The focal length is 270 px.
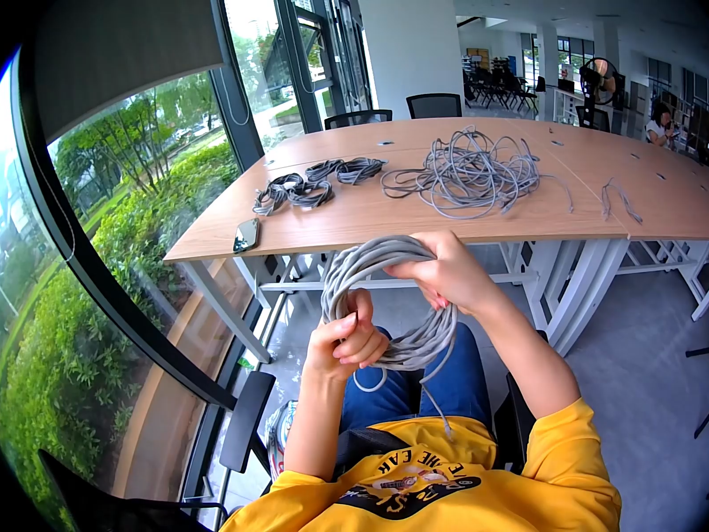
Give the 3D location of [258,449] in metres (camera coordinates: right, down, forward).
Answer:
(-0.207, 0.379, 0.450)

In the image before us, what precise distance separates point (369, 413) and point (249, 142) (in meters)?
1.413

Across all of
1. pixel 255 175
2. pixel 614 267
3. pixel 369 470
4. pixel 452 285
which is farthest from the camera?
pixel 255 175

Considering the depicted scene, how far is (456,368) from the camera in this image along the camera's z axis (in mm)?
539

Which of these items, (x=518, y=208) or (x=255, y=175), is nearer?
(x=518, y=208)

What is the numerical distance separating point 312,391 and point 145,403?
119.3cm

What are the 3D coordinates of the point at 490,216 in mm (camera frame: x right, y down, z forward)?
(319, -118, 578)

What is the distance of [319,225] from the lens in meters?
0.699

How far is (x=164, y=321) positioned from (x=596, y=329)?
2.252m

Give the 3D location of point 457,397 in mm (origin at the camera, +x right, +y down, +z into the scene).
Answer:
(211, 275, 492)

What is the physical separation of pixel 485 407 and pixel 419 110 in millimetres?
2248

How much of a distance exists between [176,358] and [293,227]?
2.257 ft

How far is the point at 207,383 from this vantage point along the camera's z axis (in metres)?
0.987

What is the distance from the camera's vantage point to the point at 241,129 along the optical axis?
1283 mm

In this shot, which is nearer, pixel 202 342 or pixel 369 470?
pixel 369 470

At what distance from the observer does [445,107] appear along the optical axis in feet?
6.360

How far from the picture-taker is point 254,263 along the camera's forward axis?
1.216 m

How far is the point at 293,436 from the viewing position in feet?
0.966

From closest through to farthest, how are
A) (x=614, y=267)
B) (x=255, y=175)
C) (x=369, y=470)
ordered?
1. (x=369, y=470)
2. (x=614, y=267)
3. (x=255, y=175)

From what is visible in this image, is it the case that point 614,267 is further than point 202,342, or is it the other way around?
point 202,342

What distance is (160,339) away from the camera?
75.1cm

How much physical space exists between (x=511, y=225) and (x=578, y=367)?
931 mm

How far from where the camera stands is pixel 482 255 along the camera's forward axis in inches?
77.06
